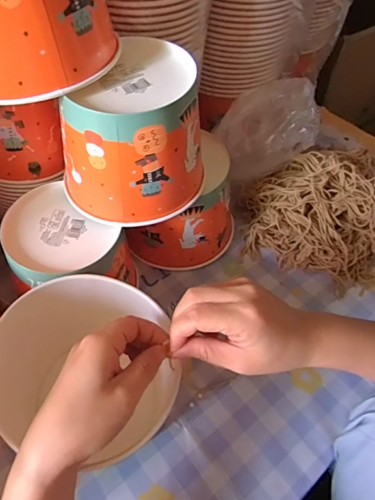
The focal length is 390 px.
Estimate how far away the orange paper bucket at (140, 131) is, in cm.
40.8
